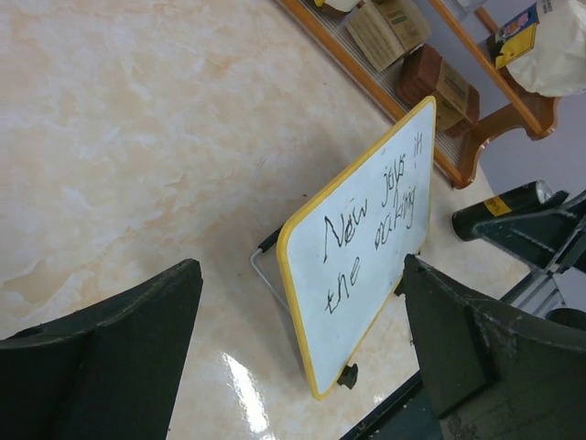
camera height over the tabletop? The camera is at 33.6 cm.
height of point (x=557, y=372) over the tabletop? It's 30.4 cm up.
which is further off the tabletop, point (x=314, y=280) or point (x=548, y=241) It's point (x=548, y=241).
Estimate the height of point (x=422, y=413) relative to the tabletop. Its height is 0.0 cm.
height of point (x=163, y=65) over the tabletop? Its height is 0.0 cm.
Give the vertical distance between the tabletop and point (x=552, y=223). It's 19.8 cm up.
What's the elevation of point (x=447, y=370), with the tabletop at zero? Its height is 26.6 cm.
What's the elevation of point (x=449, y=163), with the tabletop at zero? Its height is 2.4 cm.
